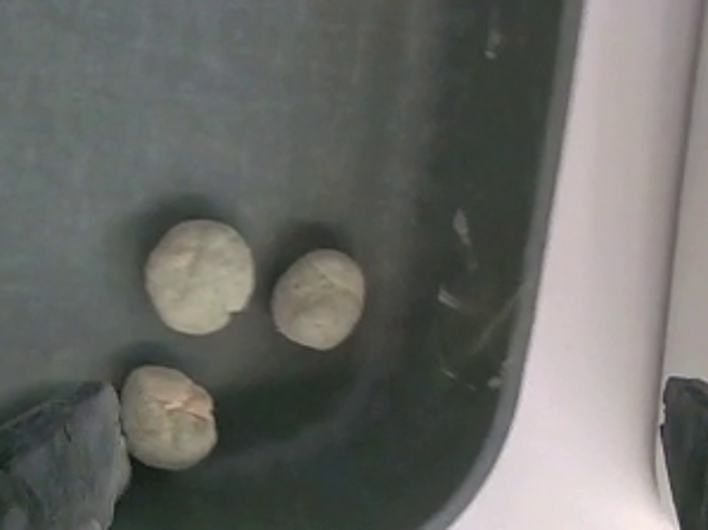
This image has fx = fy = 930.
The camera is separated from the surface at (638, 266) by thirty-nine centimetres.
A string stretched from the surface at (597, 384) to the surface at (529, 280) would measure thirteen centimetres.
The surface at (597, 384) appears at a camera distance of thirty-nine centimetres.
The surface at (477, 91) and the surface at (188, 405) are fourteen centimetres apart.
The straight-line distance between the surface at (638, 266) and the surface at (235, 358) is nineteen centimetres.
